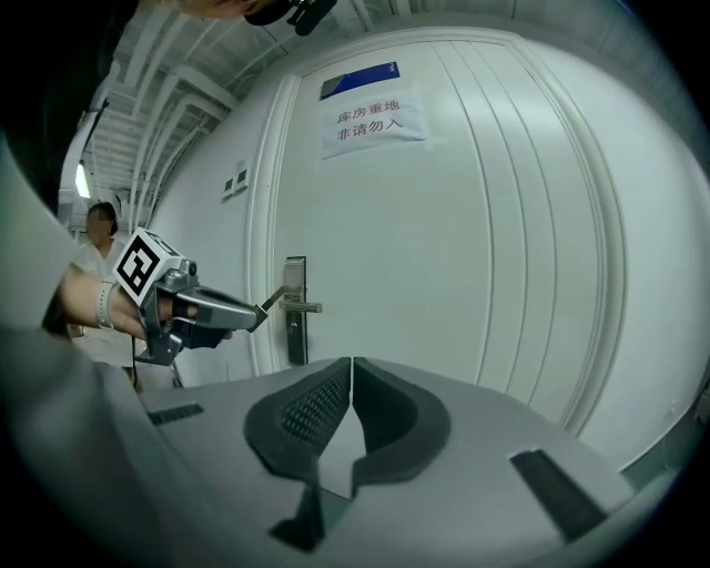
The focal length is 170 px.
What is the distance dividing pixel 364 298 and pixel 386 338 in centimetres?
10.9

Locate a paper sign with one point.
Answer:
[373, 120]

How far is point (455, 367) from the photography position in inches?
12.53

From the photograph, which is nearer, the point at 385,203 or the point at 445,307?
the point at 445,307

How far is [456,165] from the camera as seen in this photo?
0.314 m

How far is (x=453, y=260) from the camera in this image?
32.5cm

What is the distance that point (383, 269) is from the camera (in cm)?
38.2

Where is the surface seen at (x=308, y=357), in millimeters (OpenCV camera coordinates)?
(-137, 237, 458)

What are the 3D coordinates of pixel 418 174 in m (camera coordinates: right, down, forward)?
(0.151, -0.245, 0.348)

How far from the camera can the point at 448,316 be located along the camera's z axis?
0.328 m

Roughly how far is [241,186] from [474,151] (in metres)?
0.824

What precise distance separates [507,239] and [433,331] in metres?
0.259

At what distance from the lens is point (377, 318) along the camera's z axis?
38.6 cm

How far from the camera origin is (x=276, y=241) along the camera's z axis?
50.3 centimetres

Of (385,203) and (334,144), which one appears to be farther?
(334,144)

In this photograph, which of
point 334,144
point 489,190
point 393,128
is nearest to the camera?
point 489,190

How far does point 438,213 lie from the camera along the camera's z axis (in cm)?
33.5

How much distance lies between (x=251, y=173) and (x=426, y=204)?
2.216 feet
